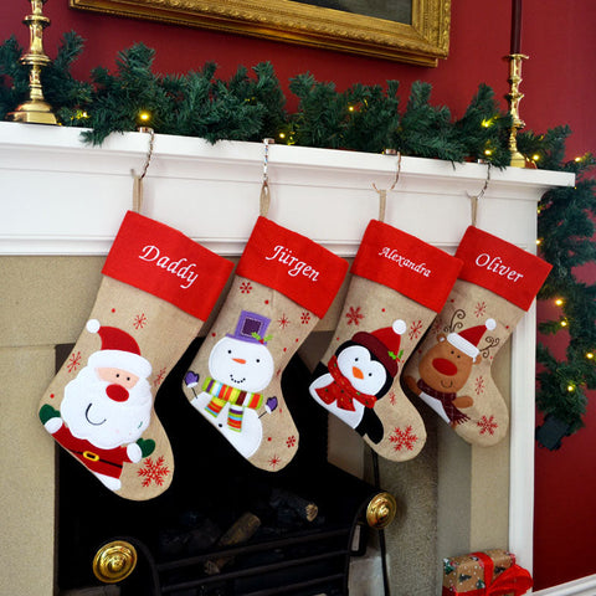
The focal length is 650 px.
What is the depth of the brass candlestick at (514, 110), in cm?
162.3
